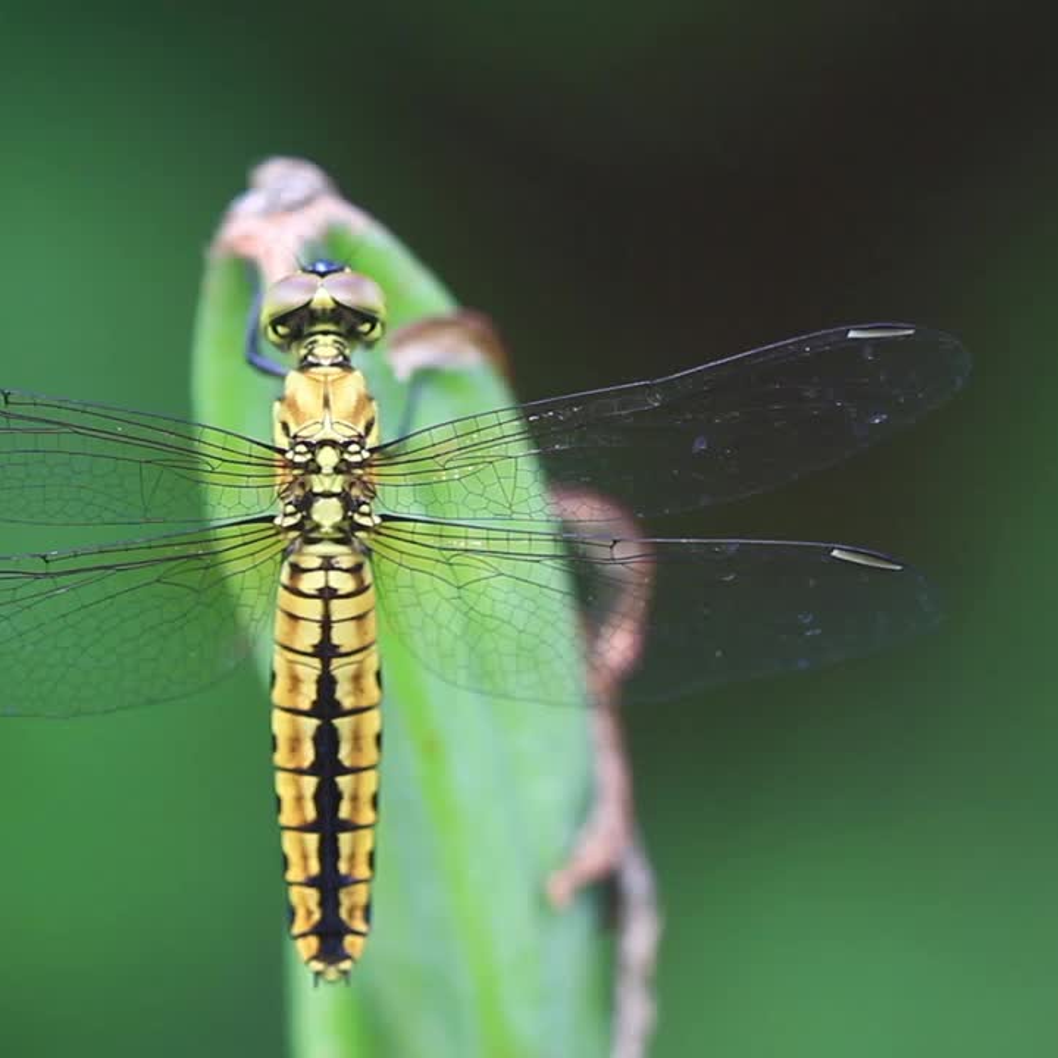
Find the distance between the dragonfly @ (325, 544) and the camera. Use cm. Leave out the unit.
11.4
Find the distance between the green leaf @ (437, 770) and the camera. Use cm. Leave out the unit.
11.0
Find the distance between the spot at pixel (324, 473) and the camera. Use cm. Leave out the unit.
11.4
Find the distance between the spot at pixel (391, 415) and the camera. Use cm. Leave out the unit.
11.7
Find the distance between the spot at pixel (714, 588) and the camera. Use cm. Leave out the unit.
11.4
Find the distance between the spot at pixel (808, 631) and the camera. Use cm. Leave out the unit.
11.4
